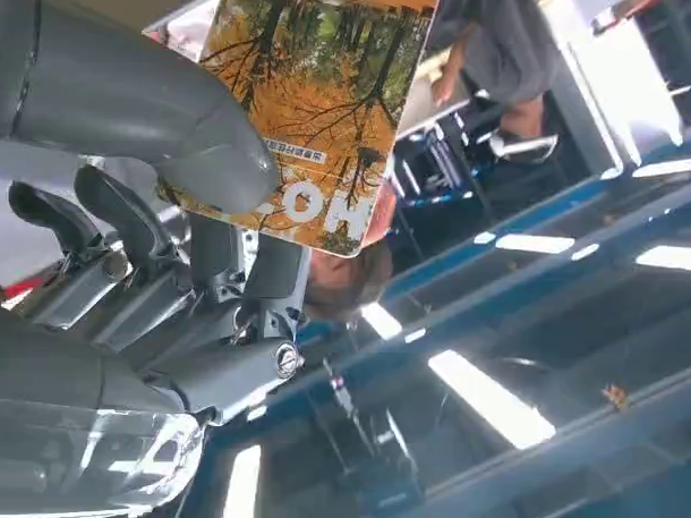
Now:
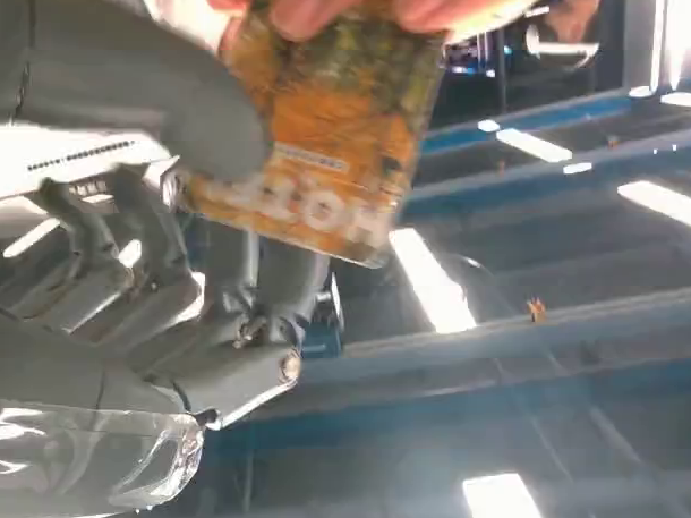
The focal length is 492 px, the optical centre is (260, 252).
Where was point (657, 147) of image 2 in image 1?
[652, 215]
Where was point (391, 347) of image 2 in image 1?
[474, 479]
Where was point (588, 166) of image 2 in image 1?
[595, 246]
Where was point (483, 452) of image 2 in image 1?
out of view
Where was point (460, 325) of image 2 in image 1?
[538, 436]
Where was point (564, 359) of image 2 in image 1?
[671, 447]
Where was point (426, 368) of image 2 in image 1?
[522, 496]
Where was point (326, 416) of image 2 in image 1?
out of view
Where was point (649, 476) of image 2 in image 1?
out of view
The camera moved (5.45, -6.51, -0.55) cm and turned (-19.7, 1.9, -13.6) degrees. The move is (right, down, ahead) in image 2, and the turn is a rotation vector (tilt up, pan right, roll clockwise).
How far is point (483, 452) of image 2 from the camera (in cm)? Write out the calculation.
In image 1: out of view, so can't triangulate
Estimated depth ≈ 213.0 cm
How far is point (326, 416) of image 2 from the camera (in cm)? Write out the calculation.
In image 1: out of view, so can't triangulate
Estimated depth ≈ 238.4 cm
